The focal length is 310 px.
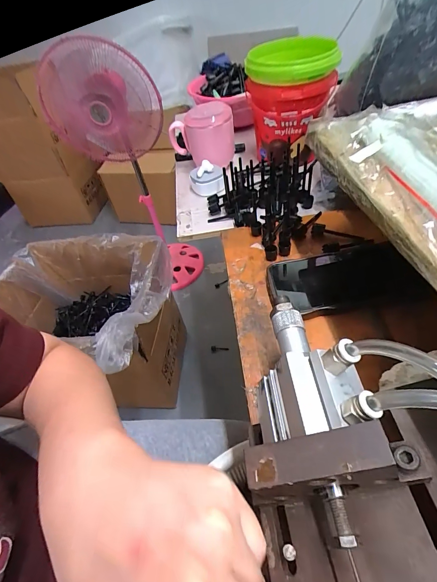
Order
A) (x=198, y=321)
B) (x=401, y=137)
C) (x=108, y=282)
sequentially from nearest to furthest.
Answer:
(x=401, y=137) → (x=108, y=282) → (x=198, y=321)

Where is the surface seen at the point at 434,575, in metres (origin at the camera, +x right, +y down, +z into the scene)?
(0.110, 0.145, 0.159)

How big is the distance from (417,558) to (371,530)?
23 mm

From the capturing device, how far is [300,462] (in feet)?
0.500

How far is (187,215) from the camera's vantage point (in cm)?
48.3

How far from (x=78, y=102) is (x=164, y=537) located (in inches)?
42.00

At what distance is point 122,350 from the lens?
0.650 m

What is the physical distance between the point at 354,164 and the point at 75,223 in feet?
6.225

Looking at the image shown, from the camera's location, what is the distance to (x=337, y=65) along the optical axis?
0.428 m

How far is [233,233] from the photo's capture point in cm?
43.8

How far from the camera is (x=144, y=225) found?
1723 millimetres

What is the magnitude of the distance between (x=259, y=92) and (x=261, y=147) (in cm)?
9.4

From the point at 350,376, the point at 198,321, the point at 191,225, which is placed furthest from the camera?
the point at 198,321

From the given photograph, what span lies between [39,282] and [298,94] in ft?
3.014

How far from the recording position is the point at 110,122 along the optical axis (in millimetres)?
896

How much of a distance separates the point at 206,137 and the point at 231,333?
2.538 feet

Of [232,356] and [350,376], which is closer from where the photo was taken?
[350,376]

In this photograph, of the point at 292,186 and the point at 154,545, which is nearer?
the point at 154,545

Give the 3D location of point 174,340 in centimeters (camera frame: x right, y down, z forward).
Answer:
(-14.3, 16.0, 100.6)

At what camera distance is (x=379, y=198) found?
224 mm

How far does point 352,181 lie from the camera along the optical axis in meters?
0.254

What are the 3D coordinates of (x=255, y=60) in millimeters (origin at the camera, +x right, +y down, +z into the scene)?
(52, -326, 441)

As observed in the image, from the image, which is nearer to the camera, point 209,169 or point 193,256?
point 209,169
